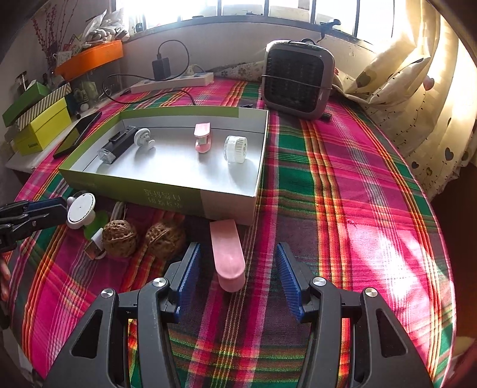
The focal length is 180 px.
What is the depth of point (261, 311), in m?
0.103
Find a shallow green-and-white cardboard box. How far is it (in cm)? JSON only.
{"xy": [167, 177], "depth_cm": 17.9}
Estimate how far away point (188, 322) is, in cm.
9.7
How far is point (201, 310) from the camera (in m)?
0.103
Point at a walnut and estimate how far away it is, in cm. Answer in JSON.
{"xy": [119, 236], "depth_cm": 11.0}
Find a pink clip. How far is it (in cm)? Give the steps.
Pixel: (227, 251)
Edges: (214, 258), (243, 253)
Size in the image = √((243 − 214)² + (258 − 253)²) = 29 px
Actual size ≈ 1.7 cm
Distance = focal length × actual size ÷ size in the image = 180 × 1.7 ÷ 29 = 10.6 cm
